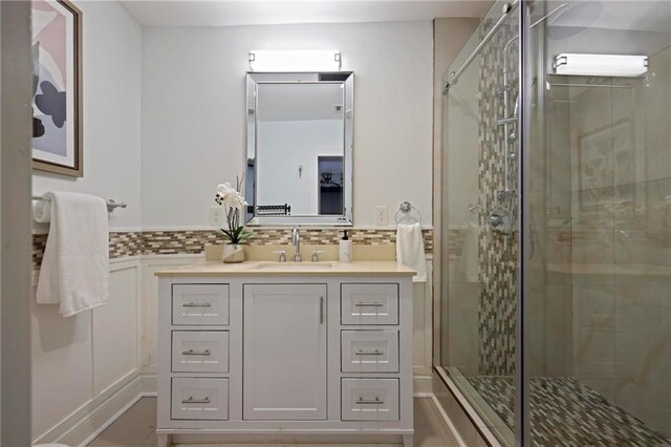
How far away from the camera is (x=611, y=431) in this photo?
140cm

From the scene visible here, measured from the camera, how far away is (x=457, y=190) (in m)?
2.04

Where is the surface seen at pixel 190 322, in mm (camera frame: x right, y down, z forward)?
(-654, 446, 1719)

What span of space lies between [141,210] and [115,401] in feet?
3.45

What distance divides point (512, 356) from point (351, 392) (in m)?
0.70

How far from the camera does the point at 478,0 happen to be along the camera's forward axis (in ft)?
6.92

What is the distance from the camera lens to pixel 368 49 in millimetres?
2264

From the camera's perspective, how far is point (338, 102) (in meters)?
2.25

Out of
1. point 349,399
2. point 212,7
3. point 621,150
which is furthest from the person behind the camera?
point 212,7

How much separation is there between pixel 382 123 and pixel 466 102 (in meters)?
0.50

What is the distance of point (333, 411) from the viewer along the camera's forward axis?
5.61 feet

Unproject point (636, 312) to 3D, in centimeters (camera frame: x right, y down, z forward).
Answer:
(113, 33, 144)

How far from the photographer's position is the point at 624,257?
1.43 metres

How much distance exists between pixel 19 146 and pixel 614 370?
194cm

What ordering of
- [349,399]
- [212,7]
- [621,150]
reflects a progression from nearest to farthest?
[621,150]
[349,399]
[212,7]

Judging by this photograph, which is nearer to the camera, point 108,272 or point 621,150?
point 621,150

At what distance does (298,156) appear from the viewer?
2258mm

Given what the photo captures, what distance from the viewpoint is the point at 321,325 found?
1.72 metres

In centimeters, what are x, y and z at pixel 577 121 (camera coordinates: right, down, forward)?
(96, -40, 151)

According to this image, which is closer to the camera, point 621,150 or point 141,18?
point 621,150

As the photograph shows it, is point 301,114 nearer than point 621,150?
No

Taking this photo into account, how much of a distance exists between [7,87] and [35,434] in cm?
173

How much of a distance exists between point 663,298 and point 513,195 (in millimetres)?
612
